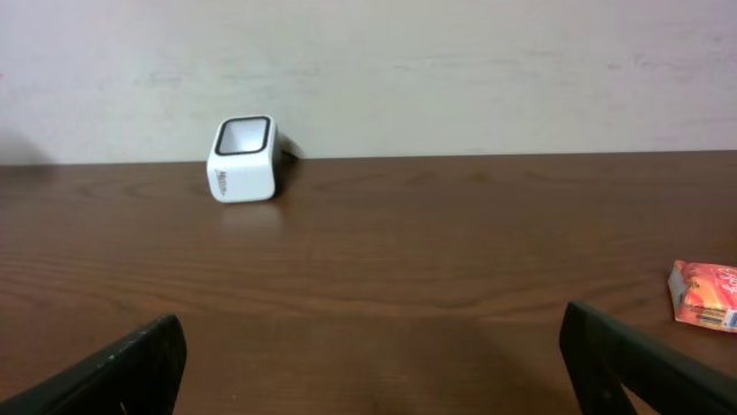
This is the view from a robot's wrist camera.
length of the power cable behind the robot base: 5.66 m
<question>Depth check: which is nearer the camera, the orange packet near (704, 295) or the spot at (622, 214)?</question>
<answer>The orange packet near (704, 295)</answer>
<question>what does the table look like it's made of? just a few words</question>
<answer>dark brown wood, or a wood-look surface</answer>
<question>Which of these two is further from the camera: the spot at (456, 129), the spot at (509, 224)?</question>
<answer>The spot at (456, 129)</answer>
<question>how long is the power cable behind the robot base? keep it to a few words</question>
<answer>5.66 m</answer>
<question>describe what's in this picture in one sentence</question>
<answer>two dark gripper fingers reach in over a brown wood-grain table that has a small white box-like object with a dark-rimmed top near the back and a shiny orange-red packet at the right edge, with a pale wall behind.</answer>
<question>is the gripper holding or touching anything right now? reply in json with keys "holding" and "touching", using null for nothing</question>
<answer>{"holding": null, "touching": null}</answer>
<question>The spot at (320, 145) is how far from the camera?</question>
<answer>0.611 m</answer>
